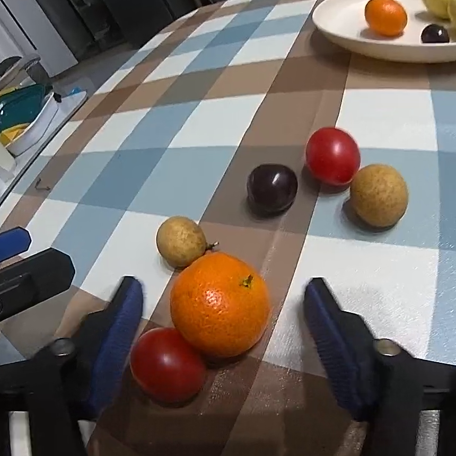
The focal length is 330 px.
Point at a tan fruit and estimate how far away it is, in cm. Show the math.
Location: (181, 241)
Edge pixels: (159, 254), (200, 227)
Size in the image = sqrt((200 - 159)**2 + (254 - 227)**2) = 49 px
Physical size ~ 2.5 cm
Depth = focal length * physical size / size in the image = 330 * 2.5 / 49 = 16.8 cm
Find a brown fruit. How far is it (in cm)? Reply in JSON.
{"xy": [378, 195], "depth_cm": 12.6}
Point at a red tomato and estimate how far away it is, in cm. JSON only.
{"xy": [167, 363], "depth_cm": 10.9}
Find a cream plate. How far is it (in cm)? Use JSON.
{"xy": [334, 23], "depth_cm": 27.6}
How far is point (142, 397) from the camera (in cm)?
13.0
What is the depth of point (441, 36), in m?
0.183
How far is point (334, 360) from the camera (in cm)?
8.2
